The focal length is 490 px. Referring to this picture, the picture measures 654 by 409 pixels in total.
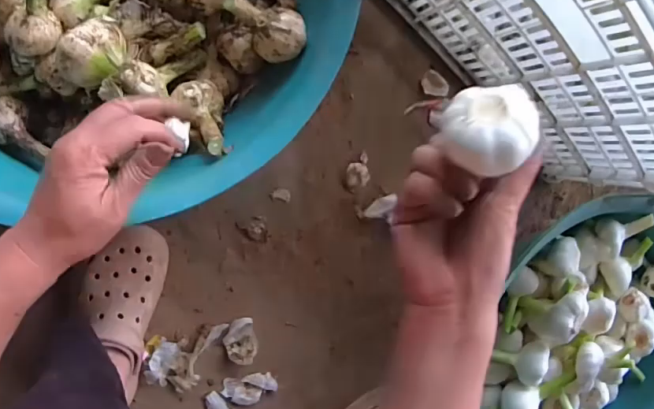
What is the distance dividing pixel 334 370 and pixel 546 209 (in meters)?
0.435

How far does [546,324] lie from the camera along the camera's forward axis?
603 millimetres

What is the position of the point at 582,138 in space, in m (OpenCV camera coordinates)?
(0.356, -0.082, 0.603)

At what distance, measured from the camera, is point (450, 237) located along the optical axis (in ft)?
0.966

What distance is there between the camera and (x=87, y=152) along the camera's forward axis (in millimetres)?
266

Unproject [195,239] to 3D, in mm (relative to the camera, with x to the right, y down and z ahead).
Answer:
(-161, 44, 586)

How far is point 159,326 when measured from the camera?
585 mm

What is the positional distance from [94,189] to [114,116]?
0.164ft

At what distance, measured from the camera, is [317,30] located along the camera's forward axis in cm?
45.3

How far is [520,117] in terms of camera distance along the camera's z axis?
24.6cm

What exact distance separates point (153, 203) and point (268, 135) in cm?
11.9

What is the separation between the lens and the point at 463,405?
0.293 metres

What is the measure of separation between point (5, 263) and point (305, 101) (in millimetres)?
286

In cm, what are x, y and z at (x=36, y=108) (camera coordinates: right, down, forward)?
(-31.3, -10.2, 45.6)

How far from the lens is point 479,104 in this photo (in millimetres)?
253

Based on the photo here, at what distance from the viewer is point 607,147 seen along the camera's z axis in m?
0.571
